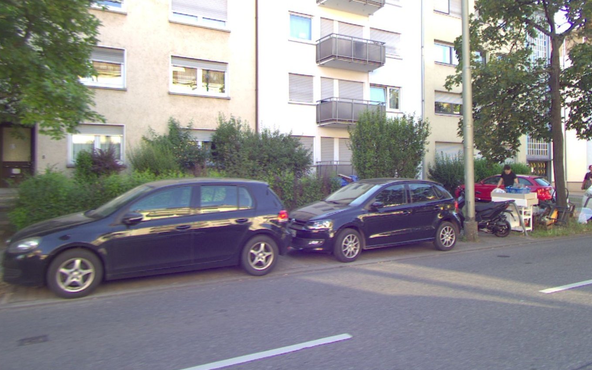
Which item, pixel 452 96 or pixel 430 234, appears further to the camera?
pixel 452 96

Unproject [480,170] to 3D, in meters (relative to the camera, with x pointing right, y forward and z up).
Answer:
(10.44, 24.03, 0.80)

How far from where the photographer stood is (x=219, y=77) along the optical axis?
18278 millimetres

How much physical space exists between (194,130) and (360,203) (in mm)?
11152

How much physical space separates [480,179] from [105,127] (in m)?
16.8

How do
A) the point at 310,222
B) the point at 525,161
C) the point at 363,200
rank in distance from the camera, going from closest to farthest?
1. the point at 310,222
2. the point at 363,200
3. the point at 525,161

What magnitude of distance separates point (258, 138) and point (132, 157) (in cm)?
444

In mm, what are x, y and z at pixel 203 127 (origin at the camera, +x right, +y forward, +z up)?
(-3787, 17768, 2291)

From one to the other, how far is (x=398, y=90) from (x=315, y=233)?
55.0 ft

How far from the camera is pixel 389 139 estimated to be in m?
13.3

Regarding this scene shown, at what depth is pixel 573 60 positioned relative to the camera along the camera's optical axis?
10211mm

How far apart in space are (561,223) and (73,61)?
1286 cm

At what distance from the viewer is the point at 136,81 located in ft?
53.8

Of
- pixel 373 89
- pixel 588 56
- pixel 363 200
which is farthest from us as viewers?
pixel 373 89

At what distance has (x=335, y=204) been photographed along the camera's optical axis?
8196 millimetres

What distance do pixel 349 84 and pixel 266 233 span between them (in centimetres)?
1549

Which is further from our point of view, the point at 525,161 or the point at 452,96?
the point at 525,161

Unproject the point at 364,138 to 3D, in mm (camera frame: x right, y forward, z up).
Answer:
(2087, 13003, 1370)

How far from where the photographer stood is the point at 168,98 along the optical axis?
1698 centimetres

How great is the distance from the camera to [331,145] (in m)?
20.7

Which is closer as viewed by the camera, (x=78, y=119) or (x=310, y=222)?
(x=310, y=222)

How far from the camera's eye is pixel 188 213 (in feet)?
21.1

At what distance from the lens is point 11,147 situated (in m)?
15.4
